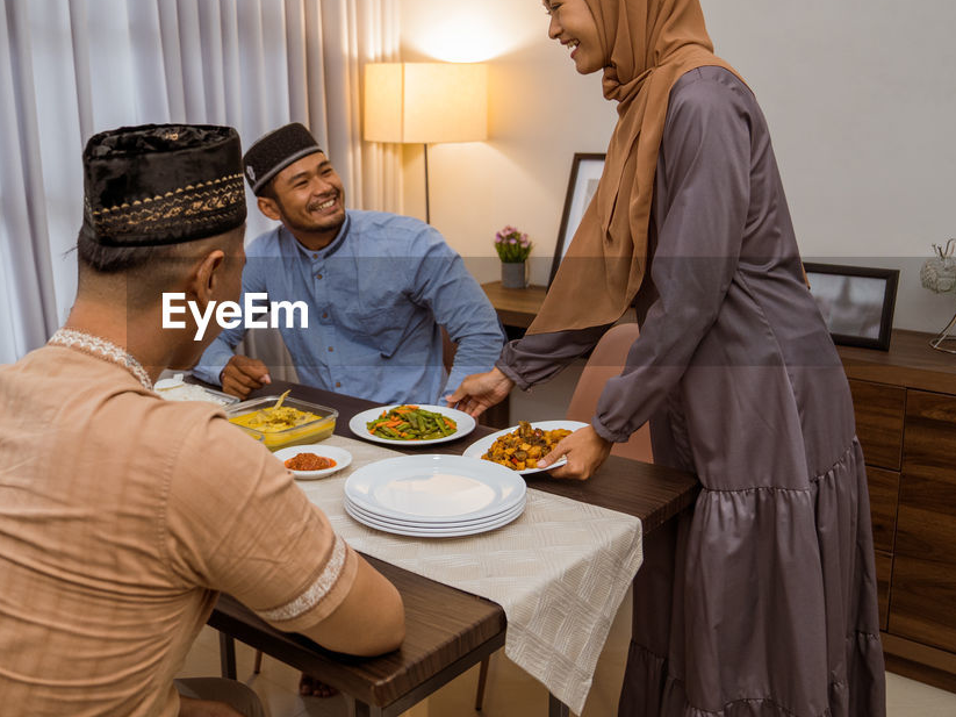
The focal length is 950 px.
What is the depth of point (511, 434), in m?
1.75
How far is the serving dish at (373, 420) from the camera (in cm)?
192.6
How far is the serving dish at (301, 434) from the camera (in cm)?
190.6
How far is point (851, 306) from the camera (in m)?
2.71
